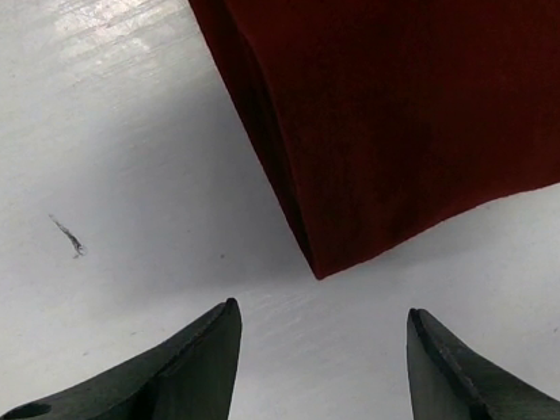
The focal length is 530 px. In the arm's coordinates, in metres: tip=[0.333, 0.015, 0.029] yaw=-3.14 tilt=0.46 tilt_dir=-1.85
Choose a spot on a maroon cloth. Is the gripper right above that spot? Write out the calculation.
Maroon cloth: pixel (419, 75)
Where the gripper would land: (316, 282)
Gap right in the picture ≈ 0.027 m
Gap up in the picture ≈ 0.063 m
Picture right, in the arm's axes = (cos(yaw), sin(yaw)) = (cos(-3.14), sin(-3.14)) = (-1.000, -0.002)
Picture up, in the arm's axes = (-sin(yaw), cos(yaw)) = (0.002, -1.000)
Move = gap right × picture right + gap up × picture up = 0.027 × (-1.000, -0.002) + 0.063 × (0.002, -1.000) = (-0.027, -0.063) m
Goal = tip + move = (0.333, 0.015) + (-0.027, -0.063) = (0.306, -0.048) m
Length of the move = √((-0.027)² + (-0.063)²) = 0.069 m
Lined up (within 0.02 m)? 0.069 ≥ 0.02, so no
